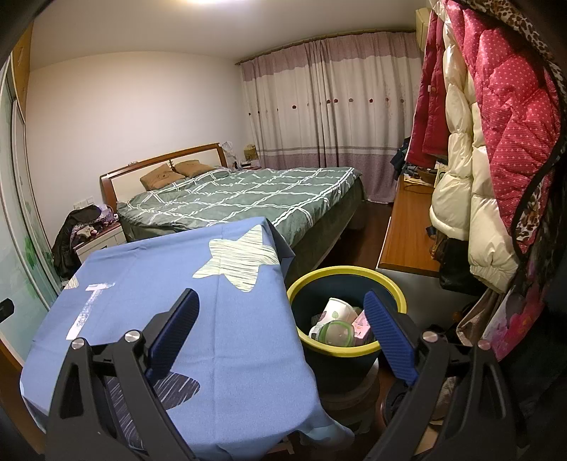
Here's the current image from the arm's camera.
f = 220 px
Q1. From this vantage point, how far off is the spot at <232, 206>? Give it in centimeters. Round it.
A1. It's roughly 143 centimeters from the lens.

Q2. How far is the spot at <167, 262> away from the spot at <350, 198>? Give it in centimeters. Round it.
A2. Just about 165 centimeters.

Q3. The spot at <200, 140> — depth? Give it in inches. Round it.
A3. It's 111 inches away.

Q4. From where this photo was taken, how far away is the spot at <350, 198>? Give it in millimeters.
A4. The camera is 1821 millimeters from the spot at <350, 198>.

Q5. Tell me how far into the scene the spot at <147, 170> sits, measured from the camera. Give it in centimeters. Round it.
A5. Roughly 220 centimeters.

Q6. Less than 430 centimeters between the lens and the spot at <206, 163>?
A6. yep

